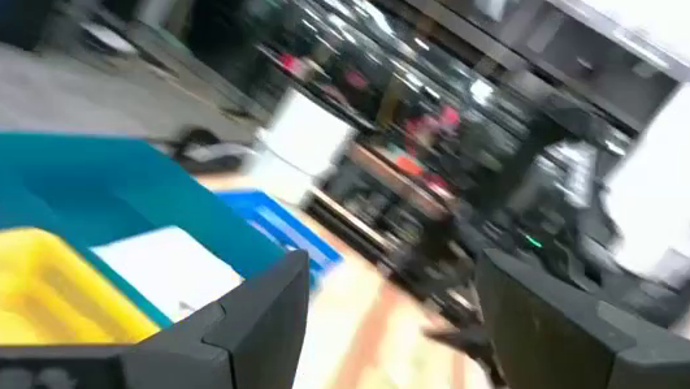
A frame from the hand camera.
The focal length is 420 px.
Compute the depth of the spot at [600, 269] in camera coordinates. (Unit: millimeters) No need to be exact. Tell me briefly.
Around 502 millimeters.
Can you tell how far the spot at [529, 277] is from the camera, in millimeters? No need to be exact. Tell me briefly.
Roughly 85 millimeters from the viewpoint.
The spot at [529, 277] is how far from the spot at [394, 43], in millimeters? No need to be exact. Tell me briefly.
roughly 4286 millimeters
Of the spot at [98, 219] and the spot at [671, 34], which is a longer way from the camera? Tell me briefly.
The more distant is the spot at [671, 34].
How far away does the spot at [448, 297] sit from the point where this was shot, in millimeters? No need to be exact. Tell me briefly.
756 millimeters.
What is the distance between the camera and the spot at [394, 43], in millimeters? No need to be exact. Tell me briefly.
Roughly 4081 millimeters.
